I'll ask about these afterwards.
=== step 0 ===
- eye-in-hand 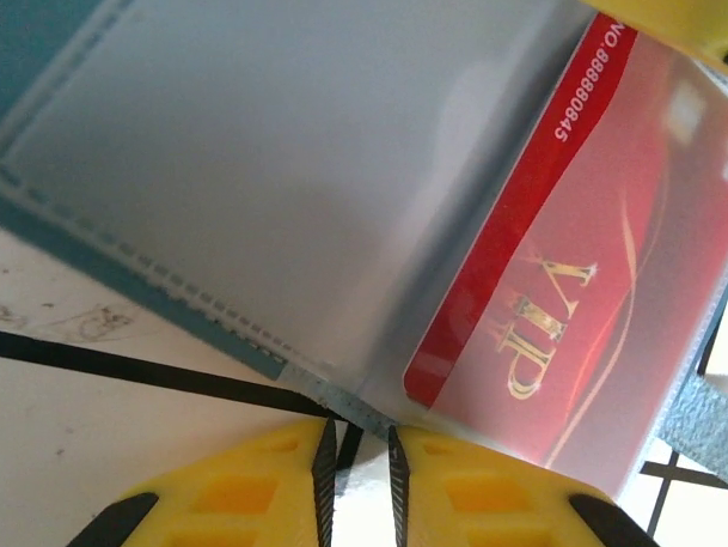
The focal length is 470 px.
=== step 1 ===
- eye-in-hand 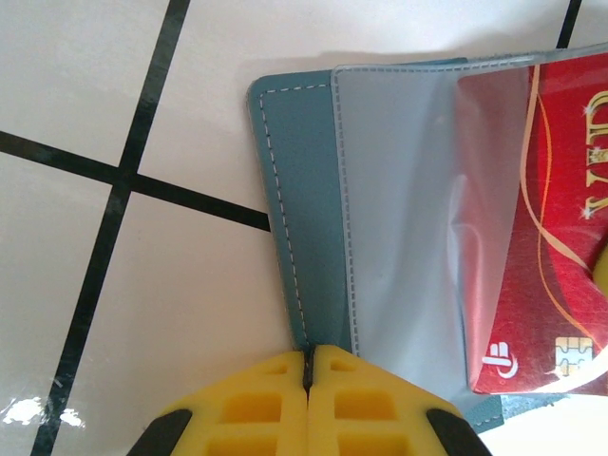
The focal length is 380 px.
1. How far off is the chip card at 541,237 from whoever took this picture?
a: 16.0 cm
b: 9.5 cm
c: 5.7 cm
b
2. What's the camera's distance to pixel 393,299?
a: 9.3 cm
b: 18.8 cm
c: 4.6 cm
a
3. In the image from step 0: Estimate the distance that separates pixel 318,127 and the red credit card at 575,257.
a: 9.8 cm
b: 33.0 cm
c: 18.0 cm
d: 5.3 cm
d
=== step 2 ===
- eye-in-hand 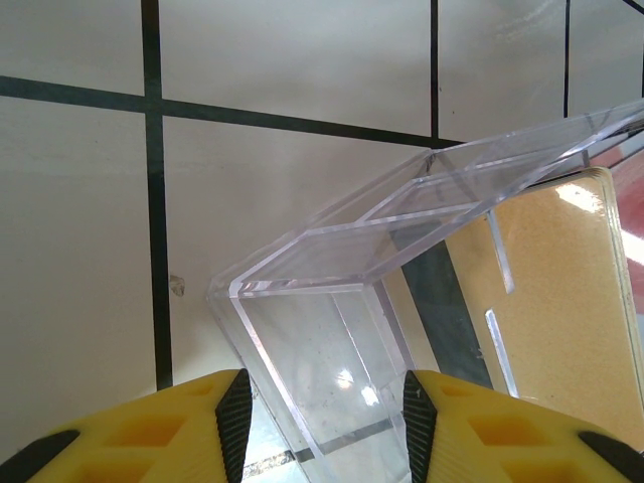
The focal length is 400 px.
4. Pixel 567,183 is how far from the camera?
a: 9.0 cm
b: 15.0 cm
a
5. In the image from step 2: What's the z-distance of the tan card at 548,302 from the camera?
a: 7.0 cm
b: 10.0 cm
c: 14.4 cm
b
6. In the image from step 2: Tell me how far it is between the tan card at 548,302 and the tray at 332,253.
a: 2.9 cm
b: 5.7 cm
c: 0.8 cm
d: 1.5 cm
b
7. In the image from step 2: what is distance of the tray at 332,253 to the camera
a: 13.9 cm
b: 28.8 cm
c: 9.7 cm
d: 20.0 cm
c
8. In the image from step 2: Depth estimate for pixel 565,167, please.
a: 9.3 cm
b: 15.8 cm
a
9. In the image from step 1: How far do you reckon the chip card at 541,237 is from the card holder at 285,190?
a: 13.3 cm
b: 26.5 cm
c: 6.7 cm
c
